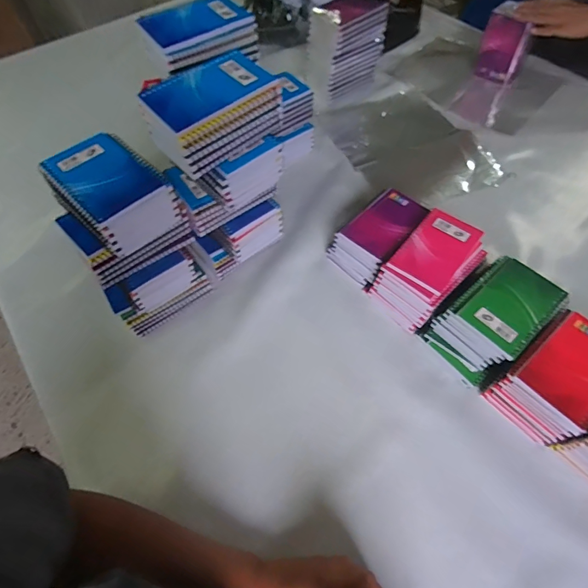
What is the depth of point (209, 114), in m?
0.404
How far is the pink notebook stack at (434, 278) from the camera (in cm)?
57.0
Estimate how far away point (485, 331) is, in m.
0.475
